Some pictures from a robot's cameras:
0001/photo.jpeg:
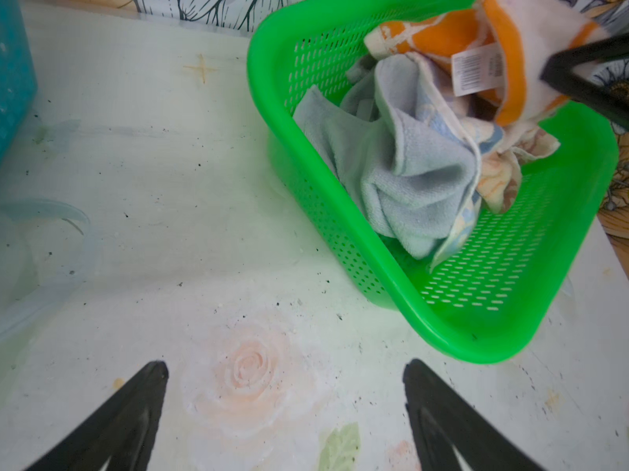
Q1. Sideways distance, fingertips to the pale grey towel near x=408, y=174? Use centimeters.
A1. right by 8.6 cm

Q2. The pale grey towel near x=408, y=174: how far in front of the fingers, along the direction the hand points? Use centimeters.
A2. 11.4 cm

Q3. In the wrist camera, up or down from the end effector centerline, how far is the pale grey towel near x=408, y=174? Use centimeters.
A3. up by 3.6 cm

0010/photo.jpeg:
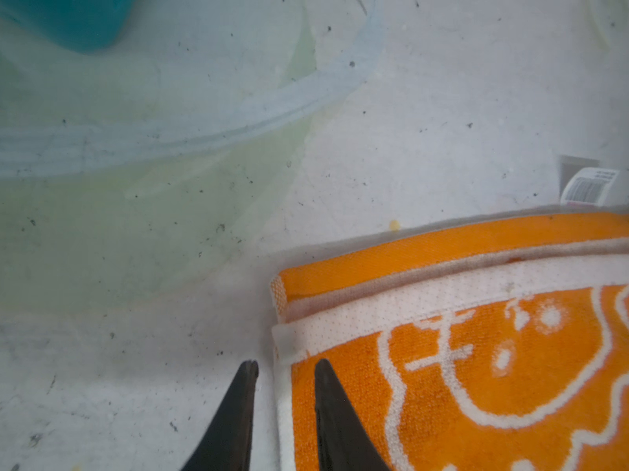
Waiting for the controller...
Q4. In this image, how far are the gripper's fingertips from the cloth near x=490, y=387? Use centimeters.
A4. 11.2 cm

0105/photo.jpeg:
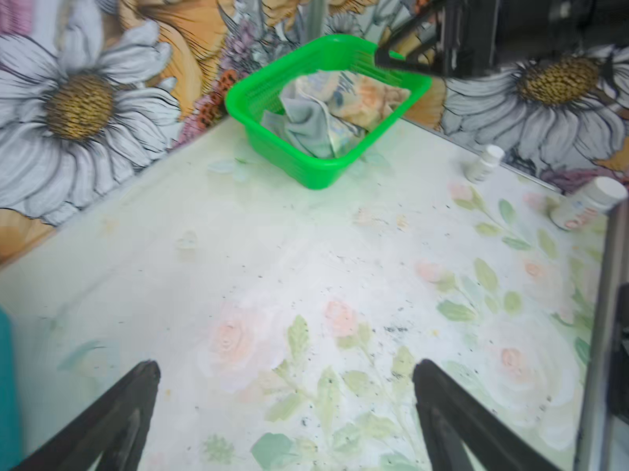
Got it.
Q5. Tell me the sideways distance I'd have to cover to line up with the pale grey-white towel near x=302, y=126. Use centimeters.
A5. right by 3.2 cm

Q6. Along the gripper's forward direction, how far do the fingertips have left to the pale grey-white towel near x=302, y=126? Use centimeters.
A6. 40.4 cm

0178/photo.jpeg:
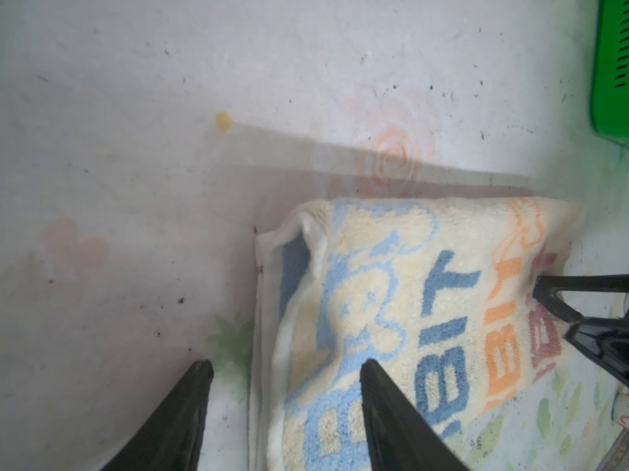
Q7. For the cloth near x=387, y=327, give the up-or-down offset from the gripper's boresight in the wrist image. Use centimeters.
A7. up by 0.4 cm

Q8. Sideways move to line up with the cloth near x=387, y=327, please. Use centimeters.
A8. right by 4.3 cm

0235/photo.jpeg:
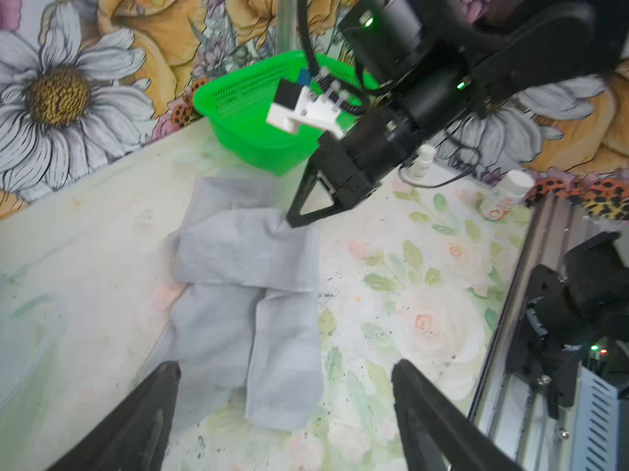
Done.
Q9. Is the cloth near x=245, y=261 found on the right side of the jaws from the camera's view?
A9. no

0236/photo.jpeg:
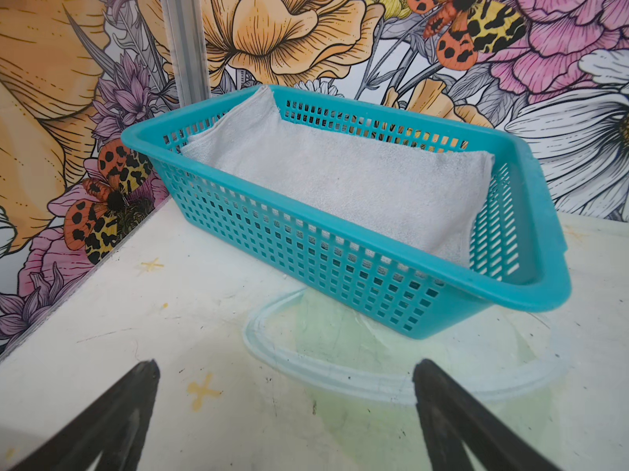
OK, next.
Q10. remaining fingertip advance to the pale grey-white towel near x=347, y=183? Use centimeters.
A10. 24.8 cm

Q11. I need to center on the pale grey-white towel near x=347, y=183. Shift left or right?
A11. right

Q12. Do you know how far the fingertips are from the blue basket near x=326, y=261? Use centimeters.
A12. 12.0 cm

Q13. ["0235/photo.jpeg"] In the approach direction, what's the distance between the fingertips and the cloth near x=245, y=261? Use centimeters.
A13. 23.5 cm

